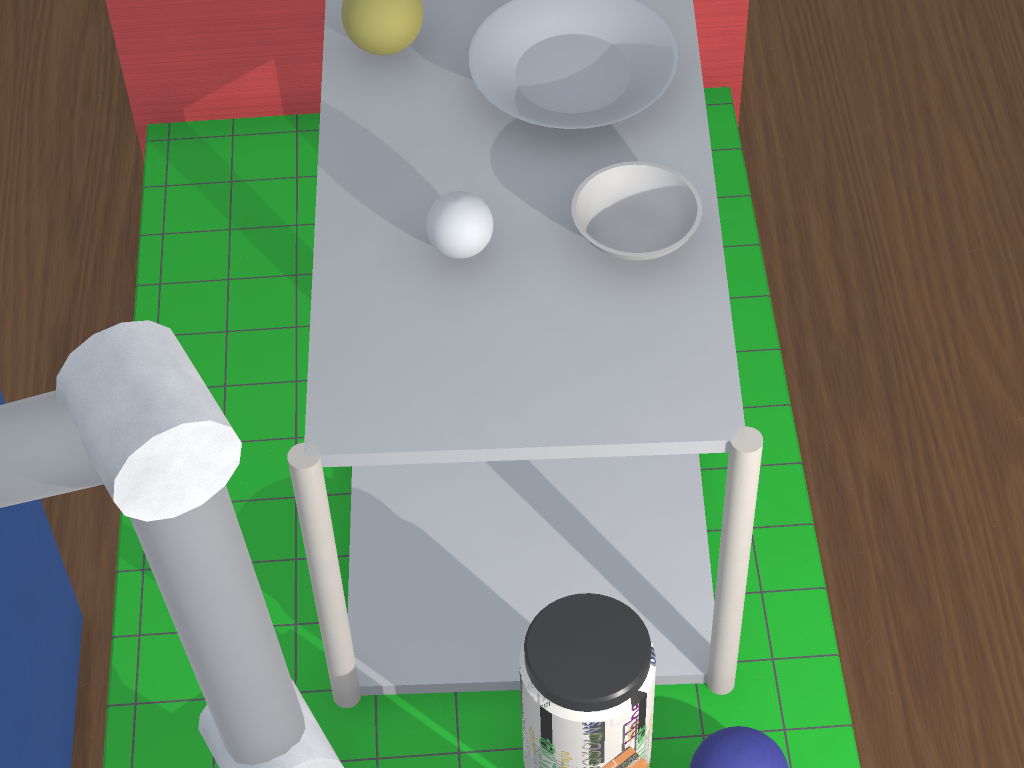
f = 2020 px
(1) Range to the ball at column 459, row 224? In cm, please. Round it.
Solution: 126
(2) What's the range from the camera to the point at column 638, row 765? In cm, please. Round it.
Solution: 119
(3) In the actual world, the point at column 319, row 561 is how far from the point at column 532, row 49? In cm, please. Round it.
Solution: 40
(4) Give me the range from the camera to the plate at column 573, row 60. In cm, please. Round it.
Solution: 140
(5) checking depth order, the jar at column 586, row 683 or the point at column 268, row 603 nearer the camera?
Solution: jar at column 586, row 683
